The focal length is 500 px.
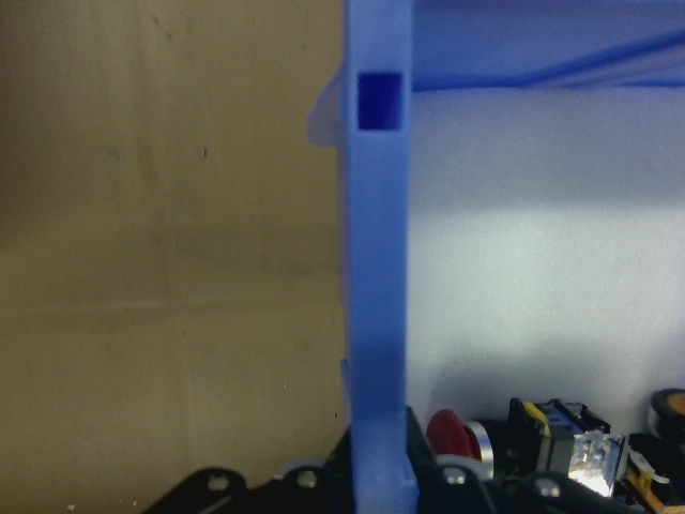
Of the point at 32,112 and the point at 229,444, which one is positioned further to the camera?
the point at 229,444

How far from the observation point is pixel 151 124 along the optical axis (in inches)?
13.51

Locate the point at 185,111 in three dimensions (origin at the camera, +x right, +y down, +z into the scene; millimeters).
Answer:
(-112, -101, 345)

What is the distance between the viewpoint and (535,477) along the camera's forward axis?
115mm

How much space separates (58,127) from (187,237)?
111 millimetres

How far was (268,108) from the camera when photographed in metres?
0.353

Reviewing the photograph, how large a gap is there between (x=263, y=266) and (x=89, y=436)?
0.633ft

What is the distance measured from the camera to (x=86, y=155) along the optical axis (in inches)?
13.42

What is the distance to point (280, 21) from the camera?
0.341m

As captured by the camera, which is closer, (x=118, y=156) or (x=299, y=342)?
(x=118, y=156)

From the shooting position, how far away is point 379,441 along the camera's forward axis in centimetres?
11.4

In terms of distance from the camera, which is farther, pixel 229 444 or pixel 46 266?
pixel 229 444

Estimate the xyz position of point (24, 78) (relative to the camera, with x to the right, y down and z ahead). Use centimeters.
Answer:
(-21.3, -11.7, 32.5)

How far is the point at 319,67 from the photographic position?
0.351 metres

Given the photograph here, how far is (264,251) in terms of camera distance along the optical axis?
37.6 cm

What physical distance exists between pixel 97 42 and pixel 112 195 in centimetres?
10.1

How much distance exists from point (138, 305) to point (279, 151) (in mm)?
156

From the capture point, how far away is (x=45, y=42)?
1.056 ft

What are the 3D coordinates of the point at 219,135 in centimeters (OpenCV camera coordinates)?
(-9.0, -8.6, 35.2)

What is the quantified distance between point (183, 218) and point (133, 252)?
0.044 m

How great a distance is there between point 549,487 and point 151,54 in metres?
0.341
